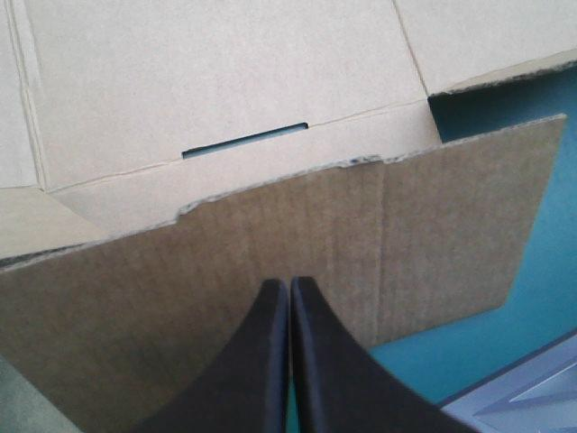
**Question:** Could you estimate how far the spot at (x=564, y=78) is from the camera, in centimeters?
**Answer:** about 22.8cm

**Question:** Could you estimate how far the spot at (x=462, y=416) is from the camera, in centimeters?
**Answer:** about 19.4cm

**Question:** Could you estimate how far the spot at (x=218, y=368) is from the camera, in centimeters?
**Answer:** about 7.6cm

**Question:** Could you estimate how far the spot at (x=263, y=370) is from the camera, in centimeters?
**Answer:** about 7.5cm

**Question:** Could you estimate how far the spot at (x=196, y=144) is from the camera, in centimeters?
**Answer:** about 20.5cm

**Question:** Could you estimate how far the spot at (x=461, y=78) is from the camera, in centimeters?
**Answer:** about 22.3cm

